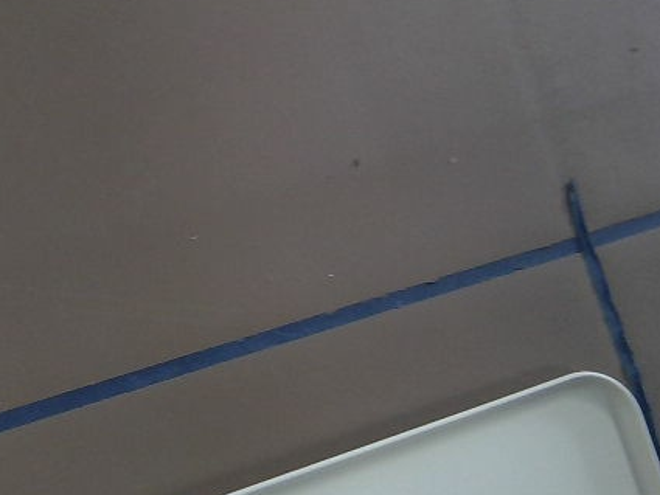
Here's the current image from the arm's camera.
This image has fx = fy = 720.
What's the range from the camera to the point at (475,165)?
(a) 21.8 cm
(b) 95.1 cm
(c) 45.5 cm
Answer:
(c) 45.5 cm
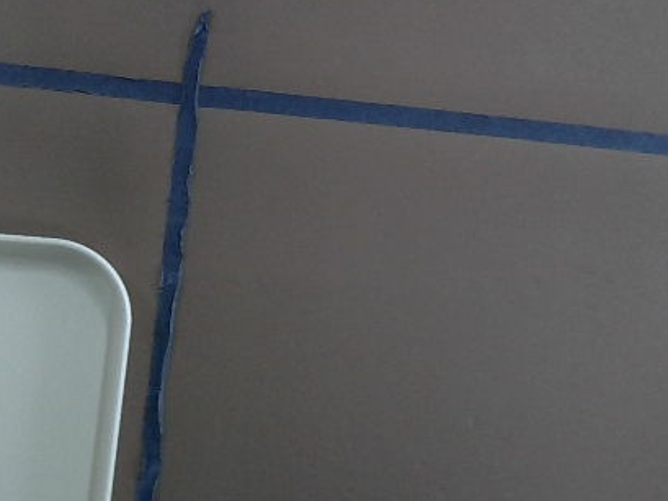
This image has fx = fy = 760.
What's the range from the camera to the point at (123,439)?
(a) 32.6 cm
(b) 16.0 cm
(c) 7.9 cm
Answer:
(a) 32.6 cm
